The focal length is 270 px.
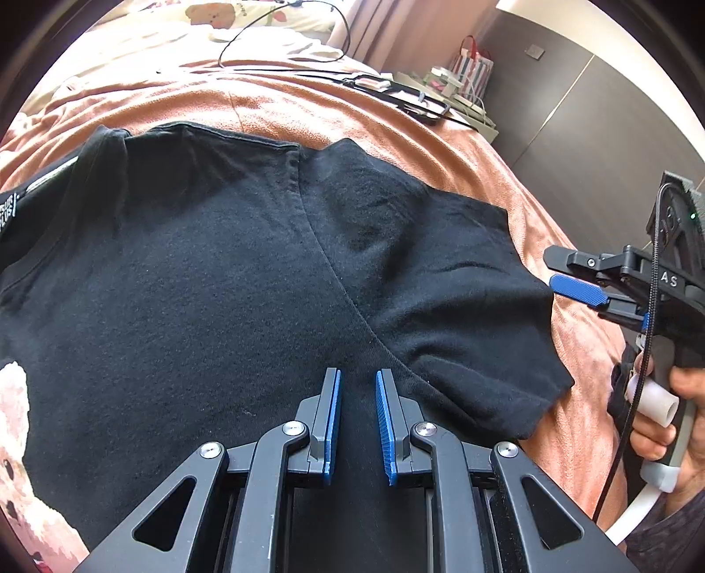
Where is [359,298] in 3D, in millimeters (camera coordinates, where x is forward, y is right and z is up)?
(133, 2, 4)

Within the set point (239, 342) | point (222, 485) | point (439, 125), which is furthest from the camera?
point (439, 125)

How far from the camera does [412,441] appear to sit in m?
0.08

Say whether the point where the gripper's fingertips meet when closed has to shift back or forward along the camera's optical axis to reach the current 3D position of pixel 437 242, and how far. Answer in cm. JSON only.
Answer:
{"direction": "forward", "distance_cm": 3.9}

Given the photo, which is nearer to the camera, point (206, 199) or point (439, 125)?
point (206, 199)

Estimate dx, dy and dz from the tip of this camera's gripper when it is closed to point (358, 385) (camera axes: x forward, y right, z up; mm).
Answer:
(-15, 2, 0)

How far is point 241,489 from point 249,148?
0.18 metres

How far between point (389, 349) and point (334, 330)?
0.089ft

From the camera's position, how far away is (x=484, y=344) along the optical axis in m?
0.14

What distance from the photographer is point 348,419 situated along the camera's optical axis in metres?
0.11

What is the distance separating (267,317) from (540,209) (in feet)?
1.18

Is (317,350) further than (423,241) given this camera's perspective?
No

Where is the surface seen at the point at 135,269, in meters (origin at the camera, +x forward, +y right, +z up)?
(0.099, -0.106, 0.018)

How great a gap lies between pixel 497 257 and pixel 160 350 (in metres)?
0.21

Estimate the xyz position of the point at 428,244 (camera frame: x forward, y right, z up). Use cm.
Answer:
(16.6, 4.7, 4.0)

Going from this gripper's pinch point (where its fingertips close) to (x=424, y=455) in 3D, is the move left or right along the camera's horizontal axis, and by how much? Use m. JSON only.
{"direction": "right", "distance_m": 0.022}

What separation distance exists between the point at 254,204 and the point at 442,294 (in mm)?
118

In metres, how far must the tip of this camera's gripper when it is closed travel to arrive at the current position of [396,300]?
0.04

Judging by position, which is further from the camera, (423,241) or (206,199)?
(423,241)

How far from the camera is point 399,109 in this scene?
20.9 centimetres

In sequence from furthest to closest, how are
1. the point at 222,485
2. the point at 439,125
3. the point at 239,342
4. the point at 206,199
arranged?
1. the point at 439,125
2. the point at 206,199
3. the point at 239,342
4. the point at 222,485

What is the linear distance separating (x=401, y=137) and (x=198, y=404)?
238mm

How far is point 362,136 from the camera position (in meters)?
0.19

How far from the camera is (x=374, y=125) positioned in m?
0.20

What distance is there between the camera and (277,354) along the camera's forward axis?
0.11 metres

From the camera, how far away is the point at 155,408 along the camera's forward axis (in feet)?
0.26

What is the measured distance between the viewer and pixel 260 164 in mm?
151
